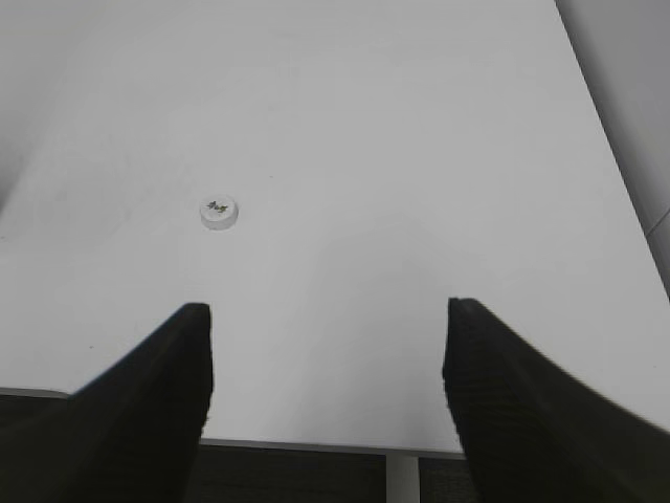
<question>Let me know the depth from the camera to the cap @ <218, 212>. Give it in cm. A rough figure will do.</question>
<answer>42</answer>
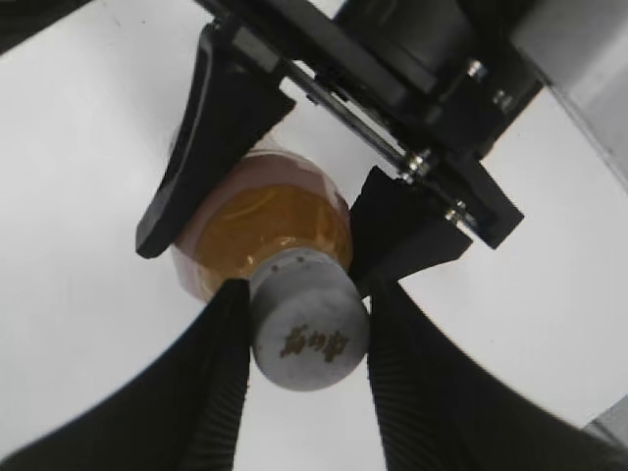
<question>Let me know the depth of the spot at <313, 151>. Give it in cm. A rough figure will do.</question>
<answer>33</answer>
